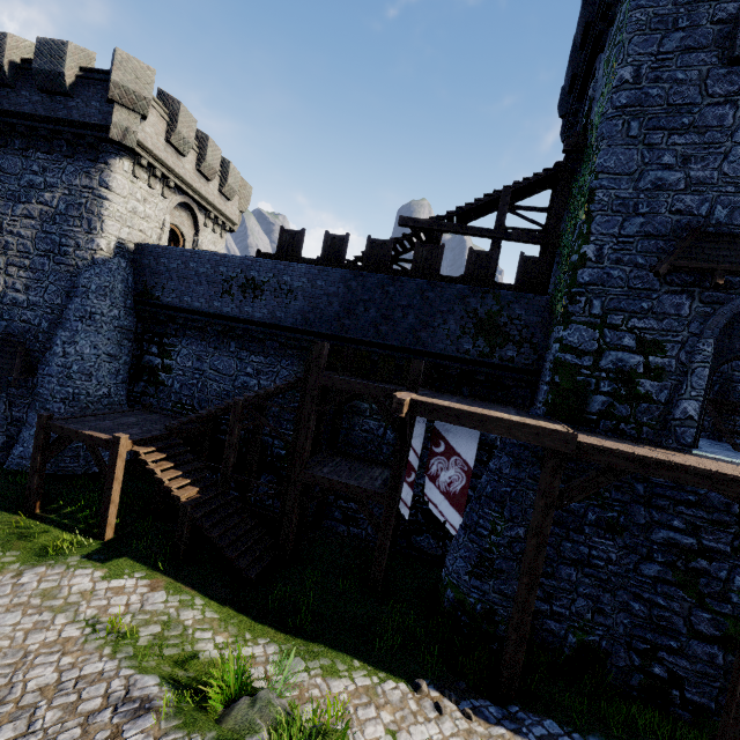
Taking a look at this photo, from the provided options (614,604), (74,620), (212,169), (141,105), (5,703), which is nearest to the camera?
(5,703)

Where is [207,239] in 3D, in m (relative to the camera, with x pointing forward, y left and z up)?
(22.55, 9.90, 7.93)

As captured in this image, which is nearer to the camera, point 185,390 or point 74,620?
point 74,620

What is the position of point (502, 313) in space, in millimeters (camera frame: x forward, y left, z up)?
(13047, -4668, 1977)

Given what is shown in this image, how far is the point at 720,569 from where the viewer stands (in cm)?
884

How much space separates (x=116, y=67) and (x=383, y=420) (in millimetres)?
16788

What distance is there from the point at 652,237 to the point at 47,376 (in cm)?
2154

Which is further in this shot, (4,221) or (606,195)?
(4,221)

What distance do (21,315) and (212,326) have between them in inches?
304

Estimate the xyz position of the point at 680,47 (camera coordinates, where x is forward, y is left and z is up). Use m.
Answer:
(9.88, -8.29, 8.60)

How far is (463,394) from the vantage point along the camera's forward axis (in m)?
13.7

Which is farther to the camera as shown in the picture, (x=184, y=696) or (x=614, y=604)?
(x=614, y=604)

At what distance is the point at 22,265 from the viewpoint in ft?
50.8

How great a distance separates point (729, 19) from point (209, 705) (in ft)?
63.2

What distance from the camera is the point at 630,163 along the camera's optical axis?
10.2 meters

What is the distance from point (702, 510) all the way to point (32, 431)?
22518 millimetres

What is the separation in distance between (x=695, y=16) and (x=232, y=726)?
18792mm

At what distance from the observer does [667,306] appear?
9.86m

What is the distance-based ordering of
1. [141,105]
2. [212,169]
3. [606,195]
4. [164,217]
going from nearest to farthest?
[606,195] → [141,105] → [164,217] → [212,169]

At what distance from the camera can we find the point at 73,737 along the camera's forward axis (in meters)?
5.50

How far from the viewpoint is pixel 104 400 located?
15.5 metres

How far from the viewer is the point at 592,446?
7832 mm

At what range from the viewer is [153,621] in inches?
330
